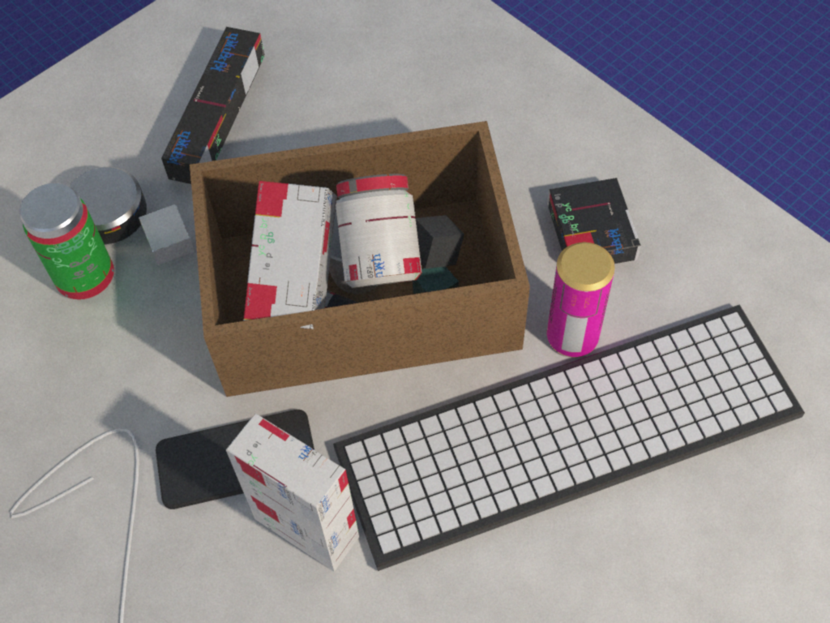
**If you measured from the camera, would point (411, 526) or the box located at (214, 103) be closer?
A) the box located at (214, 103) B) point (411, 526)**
B)

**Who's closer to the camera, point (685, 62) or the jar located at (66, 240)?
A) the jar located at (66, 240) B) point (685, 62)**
A)

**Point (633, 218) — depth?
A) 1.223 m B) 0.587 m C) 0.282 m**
A)

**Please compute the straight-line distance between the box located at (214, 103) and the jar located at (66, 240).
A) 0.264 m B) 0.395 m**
A)

